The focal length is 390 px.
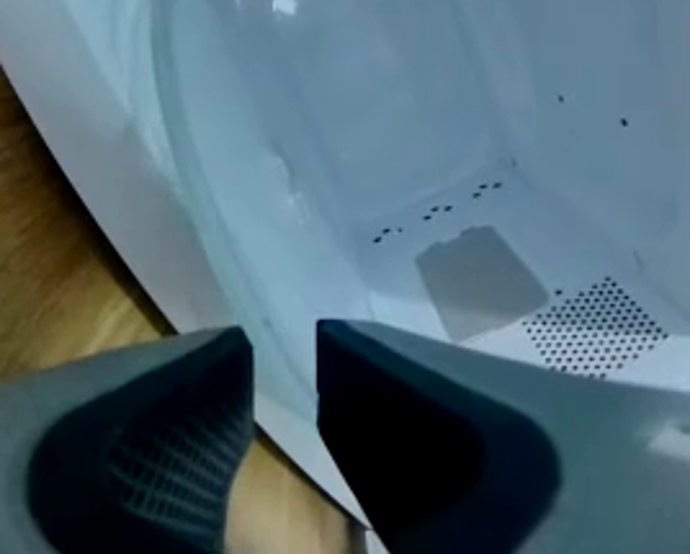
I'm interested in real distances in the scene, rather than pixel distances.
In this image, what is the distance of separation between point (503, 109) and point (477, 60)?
0.05 meters

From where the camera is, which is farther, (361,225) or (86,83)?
(361,225)

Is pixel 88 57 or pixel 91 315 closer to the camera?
pixel 88 57

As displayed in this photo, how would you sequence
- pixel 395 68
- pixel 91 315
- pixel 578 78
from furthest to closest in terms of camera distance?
pixel 395 68, pixel 578 78, pixel 91 315

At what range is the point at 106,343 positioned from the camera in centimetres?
11.5

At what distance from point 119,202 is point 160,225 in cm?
1.3

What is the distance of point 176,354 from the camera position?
3.49 inches

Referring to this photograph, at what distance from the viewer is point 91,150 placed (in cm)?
8.4

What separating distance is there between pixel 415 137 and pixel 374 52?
89 millimetres

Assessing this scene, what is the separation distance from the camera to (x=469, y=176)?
1.219ft

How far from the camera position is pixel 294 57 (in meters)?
0.30

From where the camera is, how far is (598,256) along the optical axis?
0.813 feet

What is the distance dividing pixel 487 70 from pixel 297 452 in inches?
12.23

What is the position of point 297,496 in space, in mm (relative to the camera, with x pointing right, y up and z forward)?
(-21, -112, 200)

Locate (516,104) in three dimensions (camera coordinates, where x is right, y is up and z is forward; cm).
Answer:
(14.7, 13.3, 29.2)

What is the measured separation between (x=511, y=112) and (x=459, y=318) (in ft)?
0.59

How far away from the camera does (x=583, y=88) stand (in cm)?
20.7

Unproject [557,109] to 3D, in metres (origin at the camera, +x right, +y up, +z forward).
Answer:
(0.156, 0.108, 0.247)

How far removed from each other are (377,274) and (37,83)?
0.955ft

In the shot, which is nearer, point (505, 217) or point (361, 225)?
point (505, 217)

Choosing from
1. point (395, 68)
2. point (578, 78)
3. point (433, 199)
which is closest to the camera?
point (578, 78)

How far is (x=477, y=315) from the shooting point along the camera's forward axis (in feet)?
0.87

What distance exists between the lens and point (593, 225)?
0.26 m
